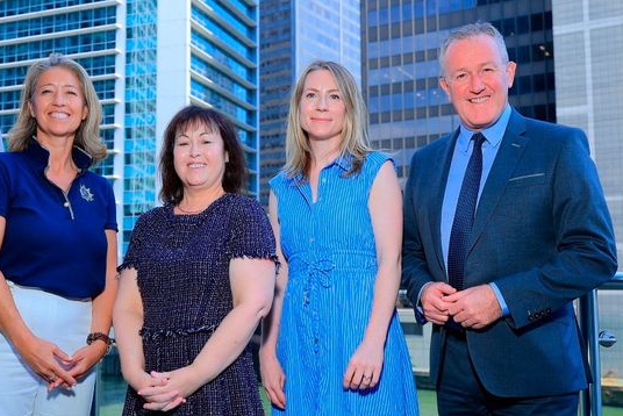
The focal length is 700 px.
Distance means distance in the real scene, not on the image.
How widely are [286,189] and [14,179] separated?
2.50ft

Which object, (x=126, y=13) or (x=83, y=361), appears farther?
(x=126, y=13)

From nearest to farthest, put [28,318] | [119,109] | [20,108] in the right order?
[28,318] < [20,108] < [119,109]

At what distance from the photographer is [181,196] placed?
77.1 inches

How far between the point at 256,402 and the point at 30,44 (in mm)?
58532

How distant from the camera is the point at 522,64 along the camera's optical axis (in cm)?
5207

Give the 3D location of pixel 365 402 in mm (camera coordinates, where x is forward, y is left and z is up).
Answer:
(1809, -138, -504)

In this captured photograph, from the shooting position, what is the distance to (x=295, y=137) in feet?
6.66

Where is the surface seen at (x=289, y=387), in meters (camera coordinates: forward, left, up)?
(1.89, 0.06, -0.49)

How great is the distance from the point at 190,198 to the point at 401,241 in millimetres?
597

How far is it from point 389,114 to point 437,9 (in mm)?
8897

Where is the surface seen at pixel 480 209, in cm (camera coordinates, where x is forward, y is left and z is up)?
(179, -42, -1)

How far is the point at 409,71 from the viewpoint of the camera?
57.1 m

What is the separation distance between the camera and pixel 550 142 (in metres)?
1.76

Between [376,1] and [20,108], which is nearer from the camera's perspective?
[20,108]

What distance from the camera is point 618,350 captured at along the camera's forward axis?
2030 mm

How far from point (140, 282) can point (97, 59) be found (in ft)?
180

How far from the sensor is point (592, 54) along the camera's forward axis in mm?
46929

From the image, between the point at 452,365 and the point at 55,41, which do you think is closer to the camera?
the point at 452,365

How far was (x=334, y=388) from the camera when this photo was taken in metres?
1.83

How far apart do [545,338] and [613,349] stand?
0.41 m

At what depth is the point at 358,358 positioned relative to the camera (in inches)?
69.8

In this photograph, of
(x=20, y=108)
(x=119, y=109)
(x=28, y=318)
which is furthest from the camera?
(x=119, y=109)
